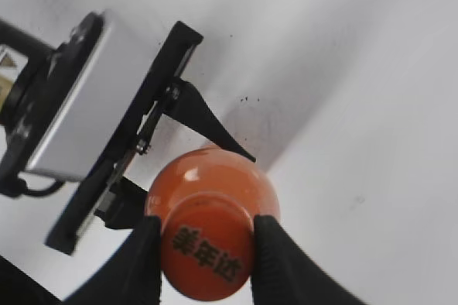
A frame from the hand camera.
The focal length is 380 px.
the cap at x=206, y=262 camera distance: 114 mm
